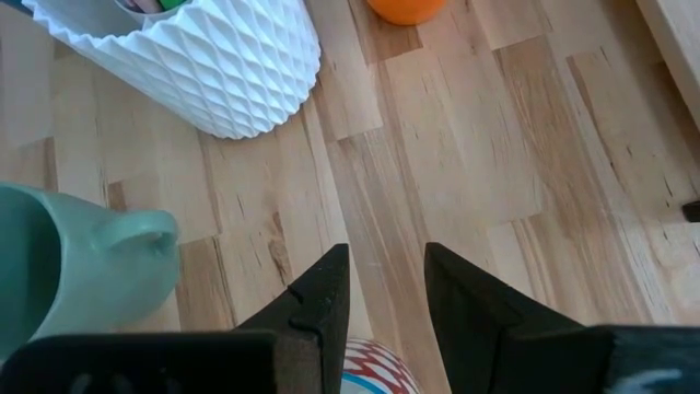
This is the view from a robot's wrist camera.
[request] Are my fingertips within 10 cm of the green mug at (91, 256)?
[reply] no
